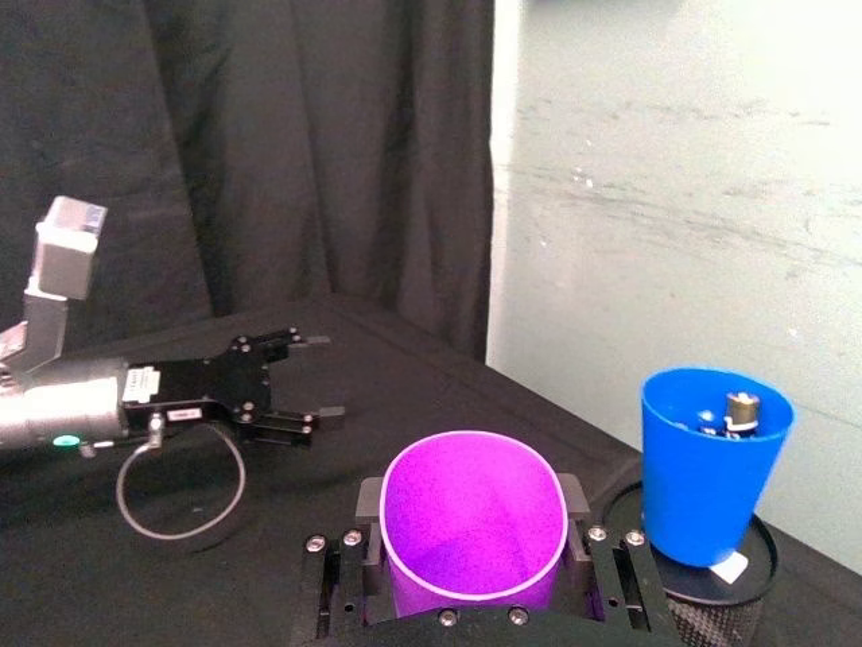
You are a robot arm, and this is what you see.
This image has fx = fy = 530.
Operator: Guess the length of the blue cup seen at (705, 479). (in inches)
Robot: 4in
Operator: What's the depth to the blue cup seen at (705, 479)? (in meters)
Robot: 0.23m
